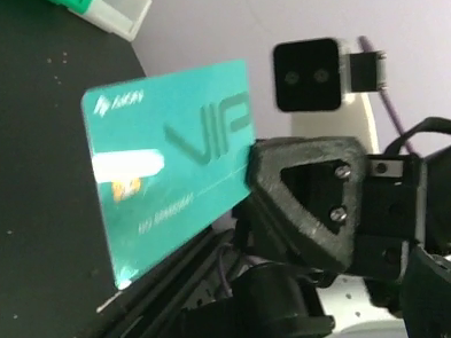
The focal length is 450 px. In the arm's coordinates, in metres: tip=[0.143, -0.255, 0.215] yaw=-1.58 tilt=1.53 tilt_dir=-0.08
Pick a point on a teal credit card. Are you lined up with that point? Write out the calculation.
Teal credit card: pixel (172, 135)
Spot straight below the gripper: left of the picture
Offset right in the picture ≈ -0.006 m (measured parallel to the ground, though from here the point appears right of the landing spot)
Offset up in the picture ≈ 0.052 m
Picture right, in the arm's axes = (cos(yaw), sin(yaw)) = (cos(-1.58), sin(-1.58)) = (-0.009, -1.000)
Picture up, in the arm's axes = (-sin(yaw), cos(yaw)) = (1.000, -0.009)
Move = offset right × picture right + offset up × picture up = -0.006 × (-0.009, -1.000) + 0.052 × (1.000, -0.009) = (0.052, 0.006) m
Goal = tip + move = (0.143, -0.255) + (0.052, 0.006) = (0.195, -0.249) m
Length of the move = √(0.052² + 0.006²) = 0.052 m
Lined up (within 0.02 m)? 0.052 ≥ 0.02, so no
